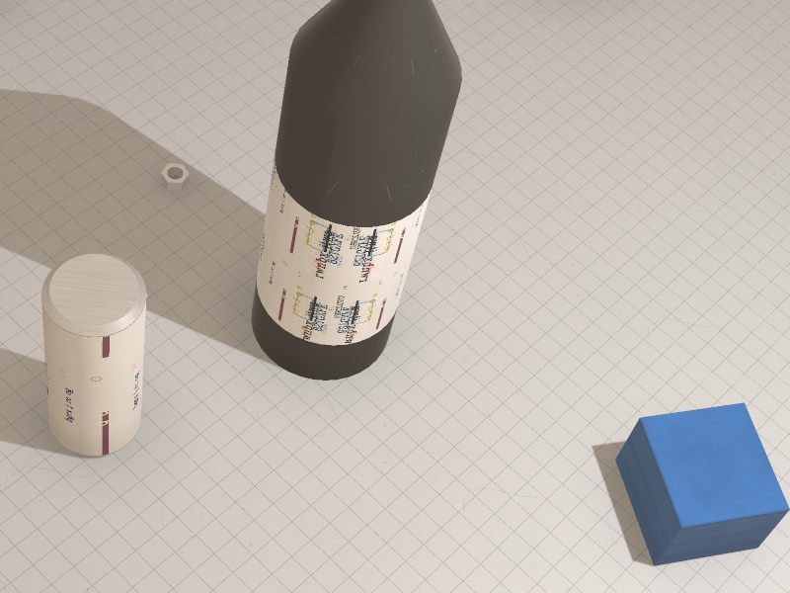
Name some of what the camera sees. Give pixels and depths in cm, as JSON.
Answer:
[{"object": "box", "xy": [700, 483], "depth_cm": 84.6}]

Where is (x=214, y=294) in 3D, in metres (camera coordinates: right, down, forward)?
(-0.114, -0.002, 0.931)

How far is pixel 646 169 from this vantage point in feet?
3.45

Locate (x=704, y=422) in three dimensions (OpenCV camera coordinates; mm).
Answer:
(183, 74, 871)

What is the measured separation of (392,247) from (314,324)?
80 millimetres

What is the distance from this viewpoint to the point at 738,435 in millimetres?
870

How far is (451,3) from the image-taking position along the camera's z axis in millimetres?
1117

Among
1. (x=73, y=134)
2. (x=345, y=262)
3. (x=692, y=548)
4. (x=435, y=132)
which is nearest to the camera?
(x=435, y=132)

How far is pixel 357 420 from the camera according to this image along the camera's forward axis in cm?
89.5

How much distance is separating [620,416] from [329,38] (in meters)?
0.34

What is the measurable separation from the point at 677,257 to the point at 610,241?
0.156ft

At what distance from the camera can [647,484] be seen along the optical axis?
0.87 m

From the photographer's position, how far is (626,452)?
890mm

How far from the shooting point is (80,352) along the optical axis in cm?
75.9

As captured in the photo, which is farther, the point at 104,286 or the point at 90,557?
the point at 90,557

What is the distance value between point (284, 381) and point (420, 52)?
0.27 meters

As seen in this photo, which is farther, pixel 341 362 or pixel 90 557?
pixel 341 362

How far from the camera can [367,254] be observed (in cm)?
80.4
